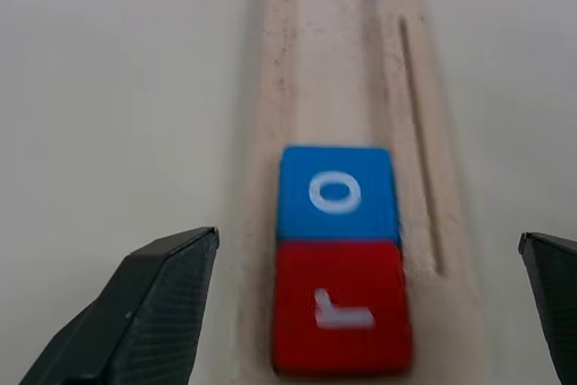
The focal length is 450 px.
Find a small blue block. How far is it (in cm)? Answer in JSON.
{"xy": [335, 189], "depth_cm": 11.9}
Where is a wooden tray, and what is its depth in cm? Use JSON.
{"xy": [347, 67], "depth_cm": 16.2}
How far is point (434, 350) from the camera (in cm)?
10.8
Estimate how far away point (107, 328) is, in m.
0.061
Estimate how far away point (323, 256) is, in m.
0.108
